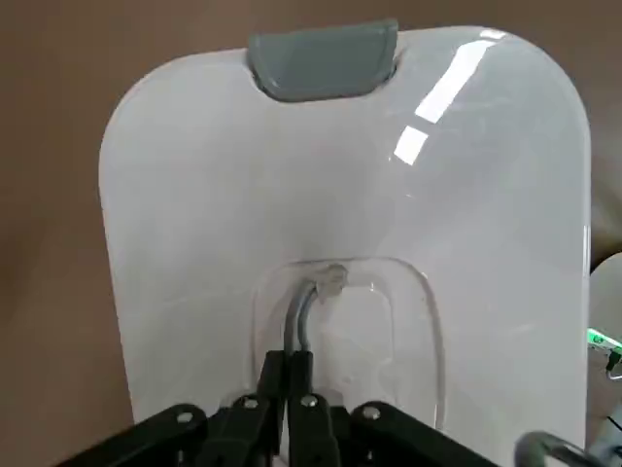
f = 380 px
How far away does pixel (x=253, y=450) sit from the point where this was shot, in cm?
Around 8.9 centimeters
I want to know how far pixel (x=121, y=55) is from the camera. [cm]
Around 38.5 centimeters
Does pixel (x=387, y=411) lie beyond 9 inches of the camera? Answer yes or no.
No
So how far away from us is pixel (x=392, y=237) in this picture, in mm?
Around 175 millimeters
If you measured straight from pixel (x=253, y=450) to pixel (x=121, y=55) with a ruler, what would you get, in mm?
Around 420 millimeters
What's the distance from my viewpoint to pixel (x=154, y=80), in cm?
Around 16.0 centimeters
